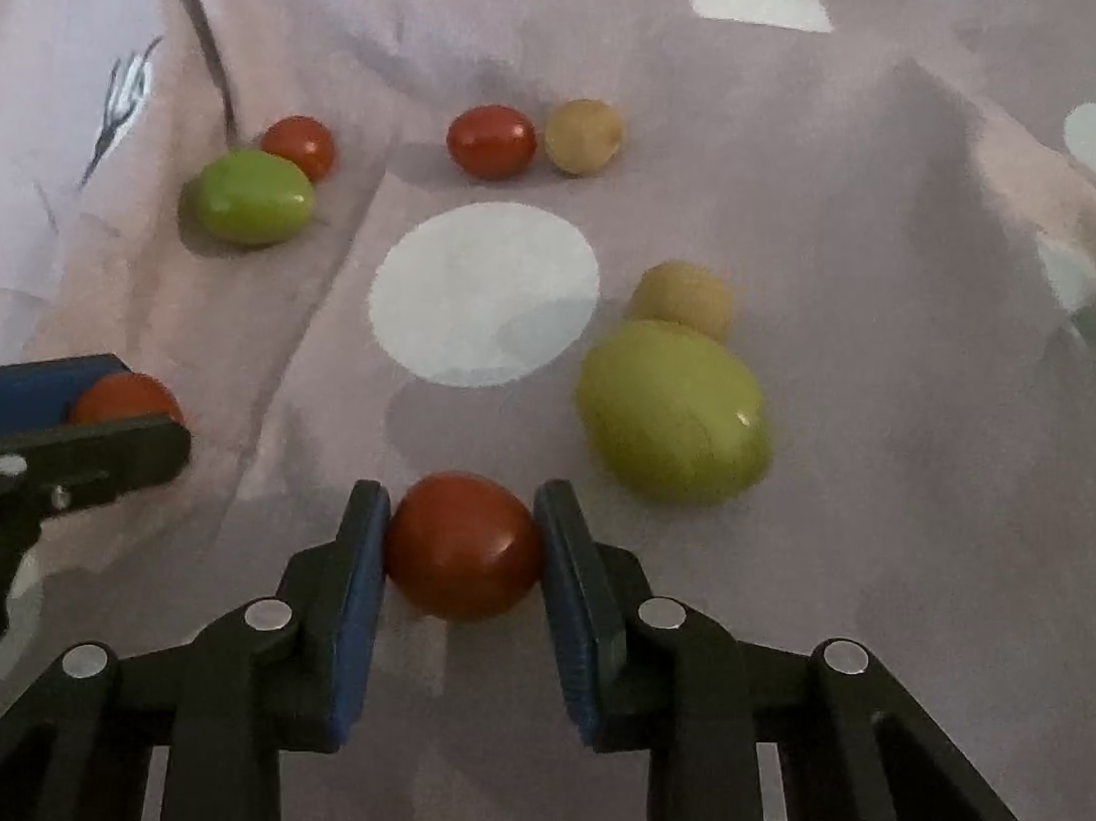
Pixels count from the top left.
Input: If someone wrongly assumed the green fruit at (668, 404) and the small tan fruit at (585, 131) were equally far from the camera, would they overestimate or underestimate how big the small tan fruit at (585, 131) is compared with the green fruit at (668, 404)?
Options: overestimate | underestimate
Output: underestimate
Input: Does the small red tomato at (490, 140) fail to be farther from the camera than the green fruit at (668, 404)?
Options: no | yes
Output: no
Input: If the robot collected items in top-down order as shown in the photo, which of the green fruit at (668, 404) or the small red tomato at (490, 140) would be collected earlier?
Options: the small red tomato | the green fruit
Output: the small red tomato
